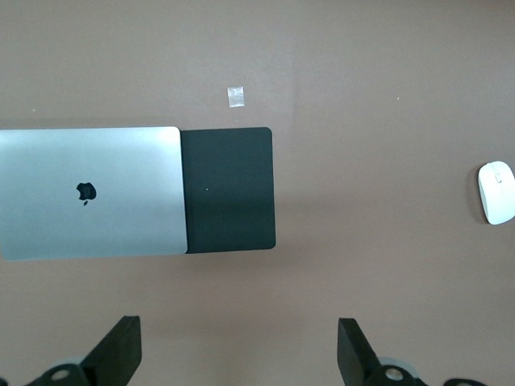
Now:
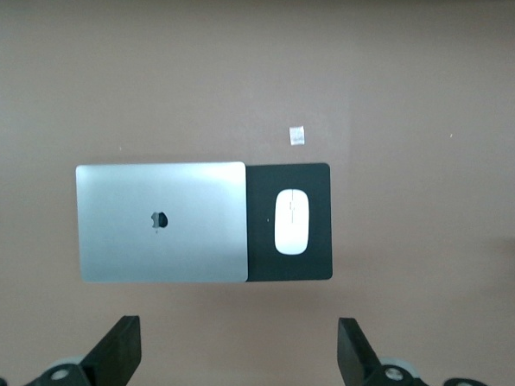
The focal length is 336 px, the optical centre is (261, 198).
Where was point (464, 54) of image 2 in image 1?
[415, 9]
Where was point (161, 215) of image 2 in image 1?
[88, 186]
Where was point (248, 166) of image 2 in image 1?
[183, 131]
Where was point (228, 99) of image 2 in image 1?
[158, 54]
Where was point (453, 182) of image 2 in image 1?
[397, 148]
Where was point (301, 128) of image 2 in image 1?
[240, 88]
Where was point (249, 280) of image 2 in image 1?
[189, 251]
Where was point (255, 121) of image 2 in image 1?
[189, 80]
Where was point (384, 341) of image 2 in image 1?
[326, 306]
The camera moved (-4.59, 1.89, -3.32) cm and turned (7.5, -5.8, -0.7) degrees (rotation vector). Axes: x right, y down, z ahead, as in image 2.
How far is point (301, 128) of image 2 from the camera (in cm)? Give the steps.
In image 1: (240, 88)
Lens distortion: small
Corrected for the turn = (240, 88) rotated by (-7.5, 5.8, 0.7) degrees = (275, 135)
Shift in x = 275 - 301 = -26 px
Pixels from centre = 275 - 261 = 14 px
Depth = (focal length · move right - pixels from centre · move ahead) / shift = (336 · (-4.59) - 14 · (-3.32)) / (-26) = (-1542.24 - (-46.48)) / (-26) = -1495.76 / (-26) = 57.5 cm
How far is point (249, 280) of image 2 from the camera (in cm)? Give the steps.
In image 1: (189, 251)
Lens distortion: small
Corrected for the turn = (189, 251) rotated by (-7.5, 5.8, 0.7) degrees = (221, 295)
Shift in x = 221 - 249 = -28 px
Pixels from centre = 221 - 261 = -40 px
Depth = (focal length · move right - pixels from centre · move ahead) / shift = (336 · (-4.59) - (-40) · (-3.32)) / (-28) = (-1542.24 - 132.8) / (-28) = -1675.04 / (-28) = 59.8 cm
